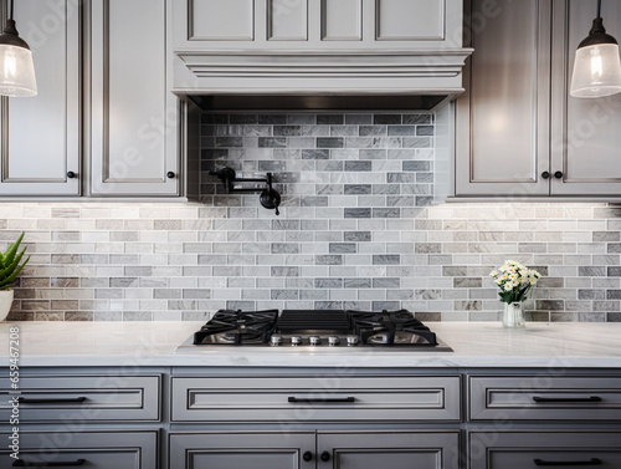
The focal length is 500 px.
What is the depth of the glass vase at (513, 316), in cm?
225.0
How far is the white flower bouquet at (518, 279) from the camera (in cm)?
221.9
